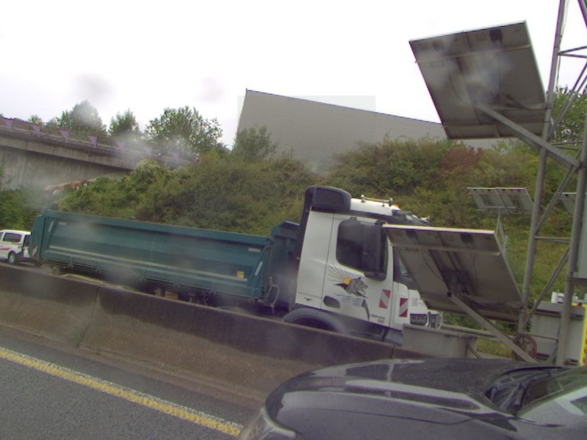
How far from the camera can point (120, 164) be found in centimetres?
4815

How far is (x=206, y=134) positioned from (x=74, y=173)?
19.9m

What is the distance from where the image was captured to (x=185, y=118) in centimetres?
6487

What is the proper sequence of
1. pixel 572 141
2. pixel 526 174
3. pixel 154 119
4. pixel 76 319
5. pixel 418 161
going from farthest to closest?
pixel 154 119, pixel 418 161, pixel 526 174, pixel 76 319, pixel 572 141

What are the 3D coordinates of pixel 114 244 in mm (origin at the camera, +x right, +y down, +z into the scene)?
(-3652, 491, 12042)

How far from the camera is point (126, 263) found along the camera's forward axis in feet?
39.0

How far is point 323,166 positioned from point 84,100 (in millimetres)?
35287

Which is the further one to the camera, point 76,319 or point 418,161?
point 418,161

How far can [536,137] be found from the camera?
655 centimetres

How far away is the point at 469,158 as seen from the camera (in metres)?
38.2

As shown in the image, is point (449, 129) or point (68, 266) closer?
point (449, 129)

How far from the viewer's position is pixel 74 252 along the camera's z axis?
12.6m

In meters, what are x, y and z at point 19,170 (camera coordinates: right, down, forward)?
(-22.33, -3.85, 48.19)

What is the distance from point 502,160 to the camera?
3772 centimetres

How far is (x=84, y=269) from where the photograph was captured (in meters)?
12.6

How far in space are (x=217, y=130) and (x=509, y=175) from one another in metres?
36.5

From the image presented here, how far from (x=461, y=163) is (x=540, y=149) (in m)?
32.6

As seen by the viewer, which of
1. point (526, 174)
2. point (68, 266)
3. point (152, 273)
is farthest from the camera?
point (526, 174)

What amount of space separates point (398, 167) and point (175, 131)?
97.4ft

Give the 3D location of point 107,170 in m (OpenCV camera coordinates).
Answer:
(-15.37, -3.92, 49.06)

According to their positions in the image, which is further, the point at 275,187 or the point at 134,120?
the point at 134,120

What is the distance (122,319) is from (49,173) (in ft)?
148

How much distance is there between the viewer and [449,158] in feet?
130
